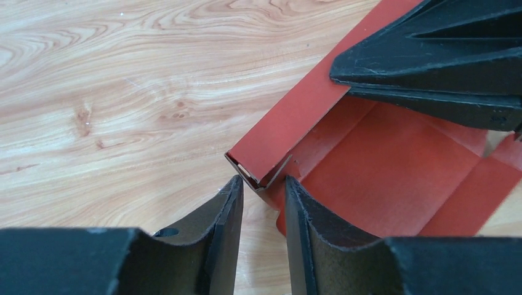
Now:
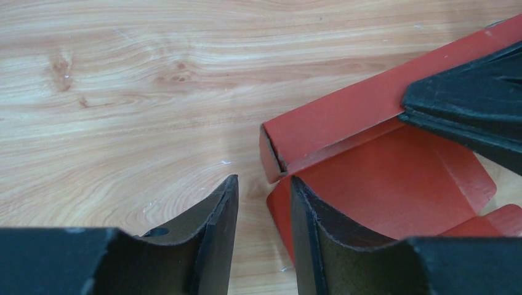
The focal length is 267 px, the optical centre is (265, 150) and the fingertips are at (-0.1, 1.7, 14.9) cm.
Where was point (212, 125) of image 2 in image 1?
[208, 155]
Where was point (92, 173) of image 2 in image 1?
[105, 206]
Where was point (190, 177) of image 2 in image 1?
[190, 205]
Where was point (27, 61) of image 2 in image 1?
[58, 114]
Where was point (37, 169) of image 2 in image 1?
[62, 206]
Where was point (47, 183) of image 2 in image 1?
[69, 218]
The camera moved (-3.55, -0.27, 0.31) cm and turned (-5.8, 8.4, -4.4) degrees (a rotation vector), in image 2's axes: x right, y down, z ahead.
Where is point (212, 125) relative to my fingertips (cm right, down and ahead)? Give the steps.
Match in image 1: (208, 155)
Lens distortion: small
Without the rotation = (208, 155) rotated by (5.8, -8.4, 4.4) degrees = (166, 121)
Parallax in x = 166 - 212 = -46 px
Pixels from centre = 166 - 265 = -99 px
Depth = (focal length * move right - pixels from centre * move ahead) / parallax = (267 * (-3.55) - (-99) * 0.31) / (-46) = (-947.85 - (-30.69)) / (-46) = -917.16 / (-46) = 19.9 cm
Right of the camera = (x - centre x) * depth / focal length = (212 - 265) * 19.9 / 267 = -4.0 cm
Down from the camera = (y - centre y) * depth / focal length = (125 - 150) * 19.9 / 267 = -1.9 cm
Offset = (right, down, depth) - fingertips = (-4.0, -1.9, 19.9) - (-0.1, 1.7, 14.9) = (-3.9, -3.6, 5.0) cm
If I closed now, would that point be between the fingertips? no
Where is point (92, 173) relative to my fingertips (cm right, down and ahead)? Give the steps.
Match in image 1: (105, 206)
Lens distortion: small
Without the rotation = (105, 206) rotated by (5.8, -8.4, 4.4) degrees = (46, 168)
Parallax in x = 46 - 92 = -46 px
Pixels from centre = 46 - 265 = -219 px
Depth = (focal length * move right - pixels from centre * move ahead) / parallax = (267 * (-3.55) - (-219) * 0.31) / (-46) = (-947.85 - (-67.89)) / (-46) = -879.96 / (-46) = 19.1 cm
Right of the camera = (x - centre x) * depth / focal length = (92 - 265) * 19.1 / 267 = -12.4 cm
Down from the camera = (y - centre y) * depth / focal length = (173 - 150) * 19.1 / 267 = 1.6 cm
Offset = (right, down, depth) - fingertips = (-12.4, 1.6, 19.1) - (-0.1, 1.7, 14.9) = (-12.3, -0.1, 4.2) cm
If I closed now, would that point be between the fingertips? no
